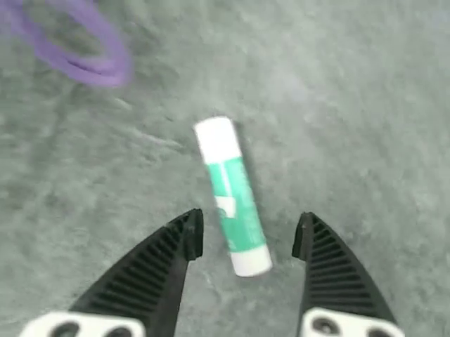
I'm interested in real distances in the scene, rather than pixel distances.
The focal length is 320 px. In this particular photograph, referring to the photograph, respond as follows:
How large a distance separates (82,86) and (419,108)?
0.672 ft

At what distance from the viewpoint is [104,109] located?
176 millimetres

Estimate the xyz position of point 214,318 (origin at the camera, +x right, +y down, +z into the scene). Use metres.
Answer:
(-0.010, 0.081, 0.172)

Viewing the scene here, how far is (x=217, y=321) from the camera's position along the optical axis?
172mm

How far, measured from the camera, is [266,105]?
190 mm

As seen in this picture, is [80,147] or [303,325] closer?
[303,325]

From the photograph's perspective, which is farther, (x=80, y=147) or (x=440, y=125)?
(x=440, y=125)

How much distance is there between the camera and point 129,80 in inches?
7.09

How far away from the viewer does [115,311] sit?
80 millimetres

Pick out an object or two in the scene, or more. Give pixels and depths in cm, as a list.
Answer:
- glue stick (232, 197): 16.7 cm

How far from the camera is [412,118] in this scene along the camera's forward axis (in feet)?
0.66

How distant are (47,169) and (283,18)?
163mm

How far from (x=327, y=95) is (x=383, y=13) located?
0.07 m

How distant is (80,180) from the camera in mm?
170

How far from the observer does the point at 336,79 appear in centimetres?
19.8

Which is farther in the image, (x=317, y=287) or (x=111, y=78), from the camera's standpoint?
(x=111, y=78)

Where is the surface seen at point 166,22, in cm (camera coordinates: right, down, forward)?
(-3.9, -8.6, 18.7)

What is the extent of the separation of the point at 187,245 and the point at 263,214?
71 mm
